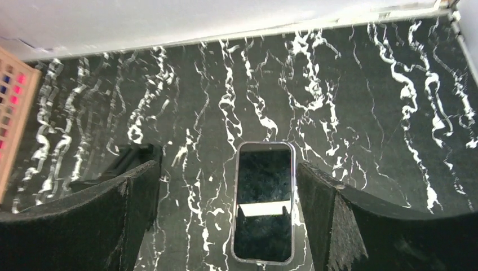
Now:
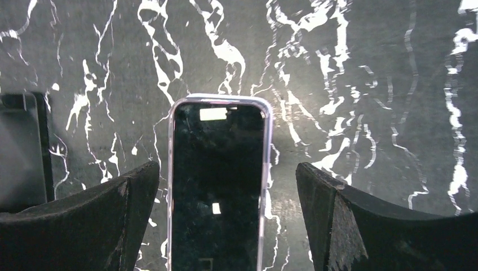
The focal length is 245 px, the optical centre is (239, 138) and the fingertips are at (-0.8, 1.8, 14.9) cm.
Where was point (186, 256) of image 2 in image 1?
[244, 238]
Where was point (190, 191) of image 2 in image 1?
[247, 193]
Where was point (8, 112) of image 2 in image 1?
[142, 155]
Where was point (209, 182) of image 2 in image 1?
[259, 188]
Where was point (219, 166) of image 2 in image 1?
[265, 178]
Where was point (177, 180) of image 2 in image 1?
[240, 187]
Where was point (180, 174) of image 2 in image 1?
[242, 184]
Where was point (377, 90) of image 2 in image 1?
[360, 140]
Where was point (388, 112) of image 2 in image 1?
[370, 153]
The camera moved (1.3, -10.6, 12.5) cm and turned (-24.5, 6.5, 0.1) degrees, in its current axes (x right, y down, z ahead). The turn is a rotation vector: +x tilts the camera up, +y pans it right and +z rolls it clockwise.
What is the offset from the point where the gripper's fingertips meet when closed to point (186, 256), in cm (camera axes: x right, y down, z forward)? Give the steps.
In image 1: (244, 238)
Lens distortion: small
Corrected for the turn = (244, 238) rotated by (24.5, -6.5, -0.1) degrees = (216, 128)
Shift in y = 128 − 256 = -128 px
Pixels from centre = 128 − 138 = -10 px
Depth = (focal length × move down − pixels from centre × move ahead) ÷ shift = (245 × (-10.6) − (-10) × 12.5) ÷ (-128) = (-2597 − (-125)) ÷ (-128) = -2472 ÷ (-128) = 19.3 cm
Right of the camera = (x − centre x) × depth ÷ focal length = (186 − 239) × 19.3 ÷ 245 = -4.2 cm
Down from the camera = (y − centre y) × depth ÷ focal length = (256 − 138) × 19.3 ÷ 245 = 9.3 cm
Offset = (right, down, depth) − fingertips = (-4.2, 9.3, 19.3) − (-0.8, 1.8, 14.9) = (-3.4, 7.5, 4.4) cm
Between the fingers? no
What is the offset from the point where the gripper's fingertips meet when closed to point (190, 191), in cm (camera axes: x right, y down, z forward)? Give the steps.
In image 1: (247, 193)
Lens distortion: small
Corrected for the turn = (247, 193) rotated by (24.5, -6.5, -0.1) degrees = (219, 87)
Shift in y = 87 − 191 = -104 px
Pixels from centre = 87 − 138 = -51 px
Depth = (focal length × move down − pixels from centre × move ahead) ÷ shift = (245 × (-10.6) − (-51) × 12.5) ÷ (-104) = (-2597 − (-637.5)) ÷ (-104) = -1959.5 ÷ (-104) = 18.8 cm
Right of the camera = (x − centre x) × depth ÷ focal length = (190 − 239) × 18.8 ÷ 245 = -3.8 cm
Down from the camera = (y − centre y) × depth ÷ focal length = (191 − 138) × 18.8 ÷ 245 = 4.1 cm
Offset = (right, down, depth) − fingertips = (-3.8, 4.1, 18.8) − (-0.8, 1.8, 14.9) = (-3.0, 2.3, 3.9) cm
Between the fingers? no
